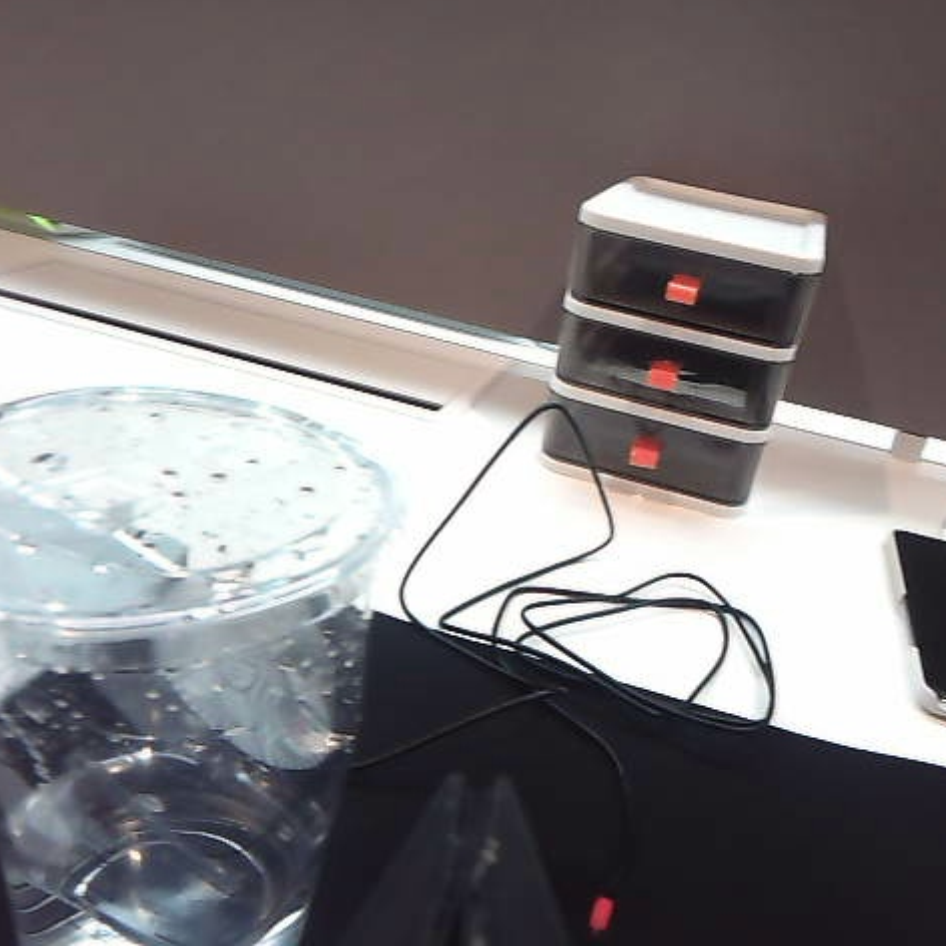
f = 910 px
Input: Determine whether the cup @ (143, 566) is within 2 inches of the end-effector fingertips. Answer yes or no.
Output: no
